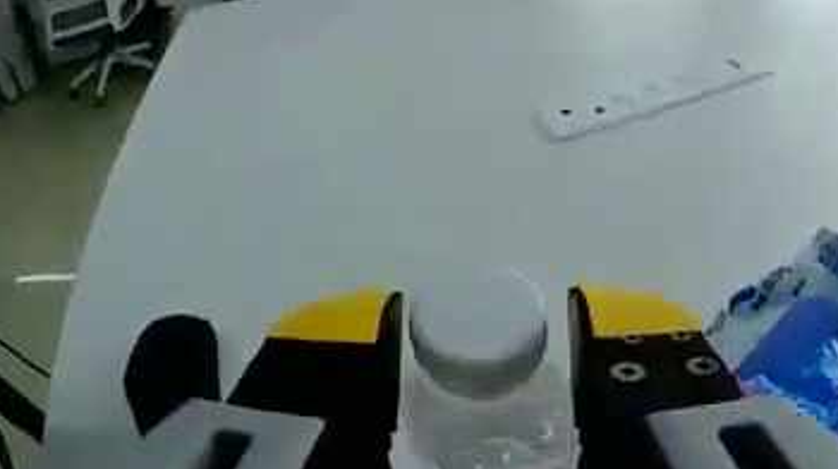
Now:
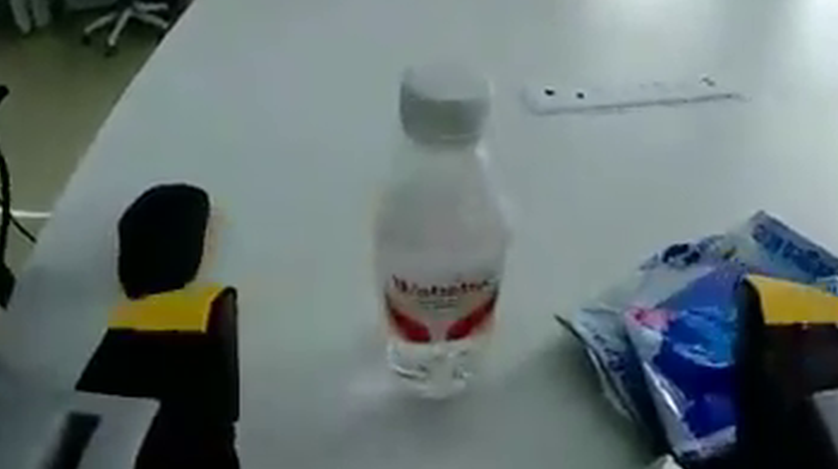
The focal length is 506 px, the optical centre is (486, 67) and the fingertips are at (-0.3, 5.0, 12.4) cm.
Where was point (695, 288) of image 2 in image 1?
[770, 342]
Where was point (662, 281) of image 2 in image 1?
[736, 335]
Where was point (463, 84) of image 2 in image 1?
[493, 334]
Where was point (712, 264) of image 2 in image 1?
[784, 303]
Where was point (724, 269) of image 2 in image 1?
[796, 307]
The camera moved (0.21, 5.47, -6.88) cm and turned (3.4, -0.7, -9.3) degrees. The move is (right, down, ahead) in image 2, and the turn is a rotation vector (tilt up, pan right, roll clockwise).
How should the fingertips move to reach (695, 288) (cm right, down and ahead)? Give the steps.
Same point in image 1: (770, 342)
Lens distortion: too large to triangulate
Estimated depth ≈ 28.7 cm
Right of the camera ≈ 13.7 cm
Down from the camera ≈ 14.4 cm
From the fingertips = (right, down, depth) − fingertips = (13.7, 14.4, 28.7) − (-0.3, 5.0, 12.4) = (14.0, 9.4, 16.3) cm
Between the fingers? no
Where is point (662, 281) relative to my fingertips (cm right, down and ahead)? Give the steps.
Same point in image 1: (736, 335)
Lens distortion: too large to triangulate
Estimated depth ≈ 29.8 cm
Right of the camera ≈ 11.6 cm
Down from the camera ≈ 14.1 cm
From the fingertips = (right, down, depth) − fingertips = (11.6, 14.1, 29.8) − (-0.3, 5.0, 12.4) = (11.9, 9.1, 17.4) cm
Between the fingers? no
